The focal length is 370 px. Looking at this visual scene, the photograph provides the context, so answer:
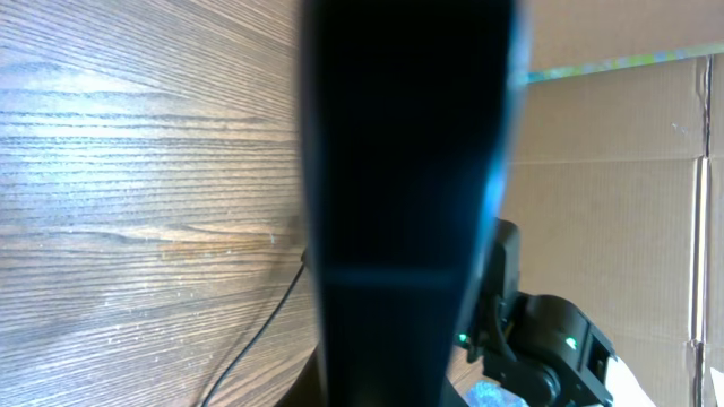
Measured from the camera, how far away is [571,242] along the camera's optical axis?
90.0 centimetres

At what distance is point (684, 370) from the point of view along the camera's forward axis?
0.77 meters

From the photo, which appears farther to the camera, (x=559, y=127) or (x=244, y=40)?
(x=559, y=127)

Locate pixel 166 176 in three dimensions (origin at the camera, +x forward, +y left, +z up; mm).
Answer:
(331, 178, 25)

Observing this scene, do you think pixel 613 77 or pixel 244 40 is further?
pixel 613 77

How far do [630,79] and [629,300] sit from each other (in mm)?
506

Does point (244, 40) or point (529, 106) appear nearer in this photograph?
point (244, 40)

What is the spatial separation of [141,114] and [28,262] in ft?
0.46

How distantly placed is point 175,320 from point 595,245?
35.39 inches

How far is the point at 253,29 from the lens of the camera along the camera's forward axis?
1.316 ft

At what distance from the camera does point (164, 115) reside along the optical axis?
32.8cm

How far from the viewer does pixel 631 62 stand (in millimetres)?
825

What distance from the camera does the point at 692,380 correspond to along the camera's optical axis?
0.76 meters

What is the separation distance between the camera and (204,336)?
363mm

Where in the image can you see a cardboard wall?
(611, 204)

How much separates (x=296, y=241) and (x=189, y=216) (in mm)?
141

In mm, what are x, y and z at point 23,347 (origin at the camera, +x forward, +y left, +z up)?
(256, 239, -101)

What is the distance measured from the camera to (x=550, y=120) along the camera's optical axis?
3.079 feet
